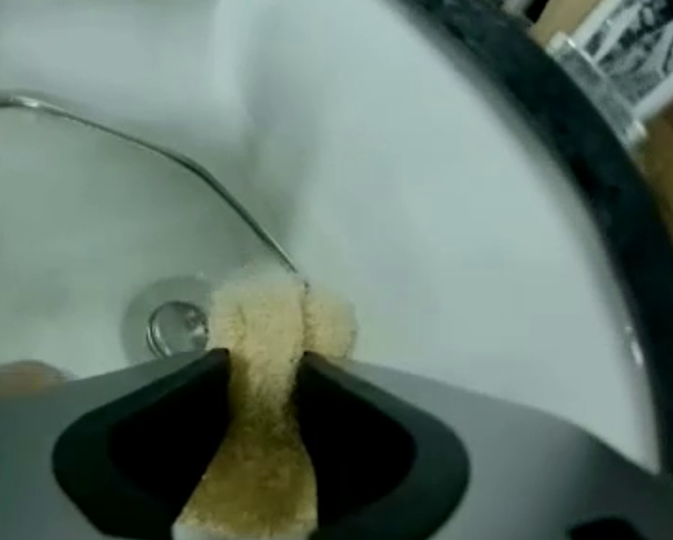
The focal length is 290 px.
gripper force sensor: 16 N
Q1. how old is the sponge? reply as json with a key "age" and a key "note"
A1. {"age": null, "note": "can't tell from the photo"}

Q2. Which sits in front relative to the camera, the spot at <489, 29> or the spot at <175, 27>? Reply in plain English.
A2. Looking at the spot at <489, 29> and the spot at <175, 27>, what sits nearer the lens is the spot at <489, 29>.

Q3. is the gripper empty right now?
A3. no, it's not

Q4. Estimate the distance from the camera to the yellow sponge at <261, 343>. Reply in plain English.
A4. The camera's distance to the yellow sponge at <261, 343> comes out to 10.7 cm.

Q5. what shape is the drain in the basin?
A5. round

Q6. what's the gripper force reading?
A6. 16 N

